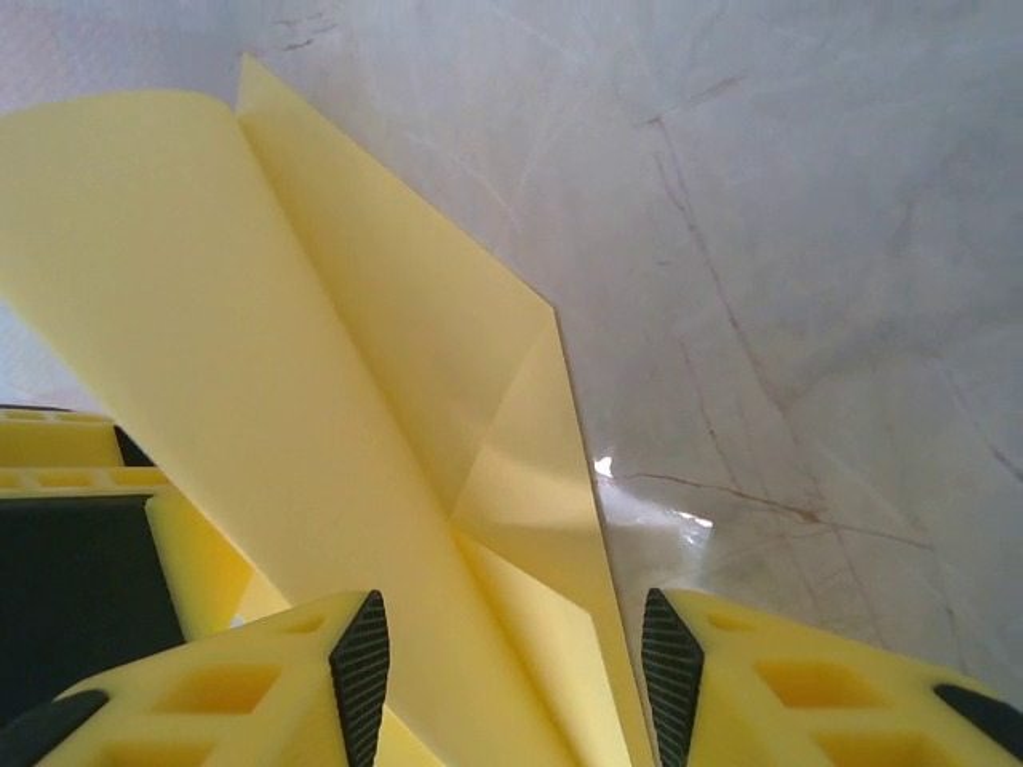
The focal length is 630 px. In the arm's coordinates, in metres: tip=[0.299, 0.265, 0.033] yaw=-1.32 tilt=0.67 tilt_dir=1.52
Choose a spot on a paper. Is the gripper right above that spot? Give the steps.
Paper: pixel (339, 376)
Spot straight below the gripper: (595, 553)
Error right in the picture ≈ -0.055 m
Error up in the picture ≈ 0.027 m
Picture right, in the arm's axes = (cos(yaw), sin(yaw)) = (cos(-1.32), sin(-1.32)) = (0.248, -0.969)
Picture up, in the arm's axes = (-sin(yaw), cos(yaw)) = (0.969, 0.248)
Move = error right · picture right + error up · picture up = -0.055 · (0.248, -0.969) + 0.027 · (0.969, 0.248) = (0.013, 0.060) m
Target = tip + move = (0.299, 0.265) + (0.013, 0.060) = (0.312, 0.325) m
Length of the move = √(0.013² + 0.060²) = 0.061 m
Lined up (within 0.02 m)? 0.061 ≥ 0.02, so no
